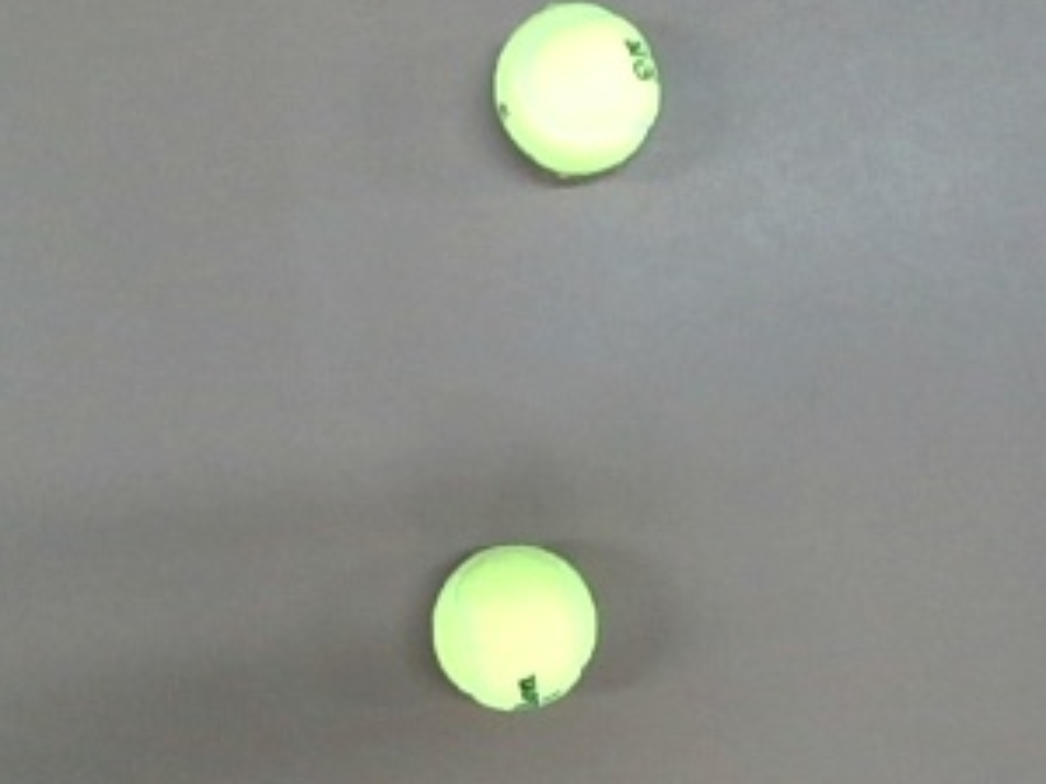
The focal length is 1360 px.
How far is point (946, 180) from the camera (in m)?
0.59
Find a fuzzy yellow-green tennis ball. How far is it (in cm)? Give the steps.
Location: (516, 610)
Opposite edges: (435, 628), (596, 628)
Apparent span = 596 - 435 = 161 px
Real span ~ 6.5 cm
Distance = focal length * real span / apparent span = 1360 * 6.5 / 161 = 54.9 cm
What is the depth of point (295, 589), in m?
0.60
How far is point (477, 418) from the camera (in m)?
0.60
